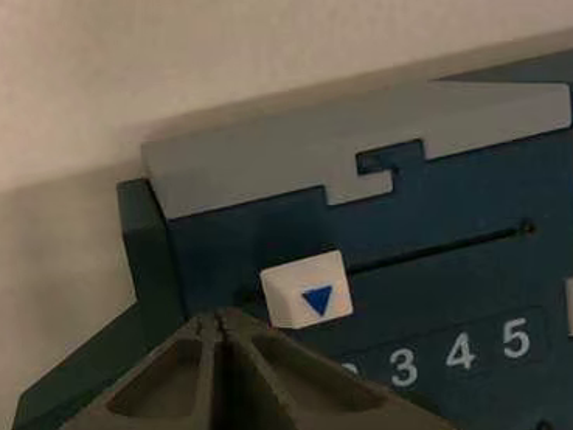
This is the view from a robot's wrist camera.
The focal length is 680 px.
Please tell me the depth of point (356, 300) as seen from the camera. 16.5 cm
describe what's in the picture A gripper is in front of a dark blue panel with a white sliding knob marked with a blue triangle, a slot, printed numbers and a grey notched strip along its top edge.
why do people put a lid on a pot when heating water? A lid traps heat and steam, so the water boils faster.
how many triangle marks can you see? There is one triangle mark.
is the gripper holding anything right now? No, nothing in its grip
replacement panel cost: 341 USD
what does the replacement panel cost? 341 USD
